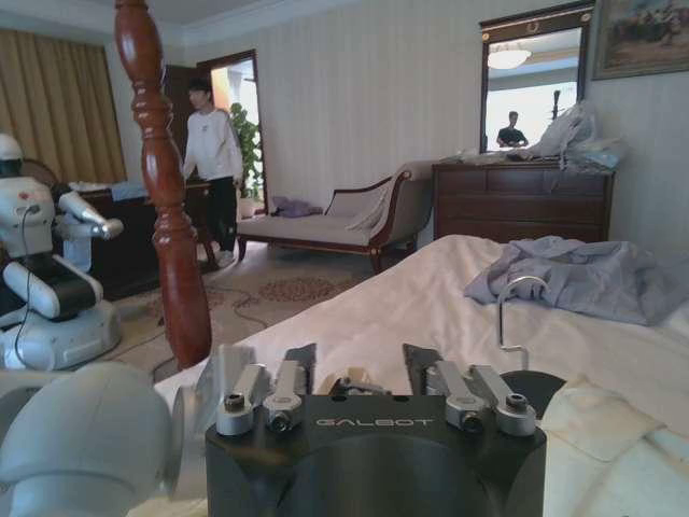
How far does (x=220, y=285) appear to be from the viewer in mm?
3341

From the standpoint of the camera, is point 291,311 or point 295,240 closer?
point 291,311

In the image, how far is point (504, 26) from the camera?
303.2 centimetres

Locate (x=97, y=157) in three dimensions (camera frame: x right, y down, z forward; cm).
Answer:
(-260.4, -111.6, 451.7)

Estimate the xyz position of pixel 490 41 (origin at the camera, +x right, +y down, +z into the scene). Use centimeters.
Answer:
(111.8, -162.8, 310.0)

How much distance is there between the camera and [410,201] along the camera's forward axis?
10.648ft

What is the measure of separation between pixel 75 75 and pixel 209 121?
1.750m

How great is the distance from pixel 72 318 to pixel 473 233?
8.413 ft

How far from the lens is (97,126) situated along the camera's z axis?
448.8 centimetres

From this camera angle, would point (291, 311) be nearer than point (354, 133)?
Yes

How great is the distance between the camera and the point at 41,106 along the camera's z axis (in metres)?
4.015

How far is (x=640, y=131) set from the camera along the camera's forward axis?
2.780 m

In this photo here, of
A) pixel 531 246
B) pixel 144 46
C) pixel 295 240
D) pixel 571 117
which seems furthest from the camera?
pixel 295 240

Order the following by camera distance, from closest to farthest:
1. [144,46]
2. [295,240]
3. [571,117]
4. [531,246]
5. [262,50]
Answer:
[144,46], [531,246], [571,117], [295,240], [262,50]

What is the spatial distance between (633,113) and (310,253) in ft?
9.370

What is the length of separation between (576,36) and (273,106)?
2757 mm

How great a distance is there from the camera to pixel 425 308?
979mm

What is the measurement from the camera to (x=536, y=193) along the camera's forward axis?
2761 millimetres

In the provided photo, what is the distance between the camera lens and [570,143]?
2598 millimetres

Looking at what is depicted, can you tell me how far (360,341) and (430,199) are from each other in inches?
114.17

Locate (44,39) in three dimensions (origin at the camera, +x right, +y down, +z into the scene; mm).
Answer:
(-2807, -2118, 3994)

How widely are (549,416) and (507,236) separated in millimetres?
2818

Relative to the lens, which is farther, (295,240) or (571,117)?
(295,240)
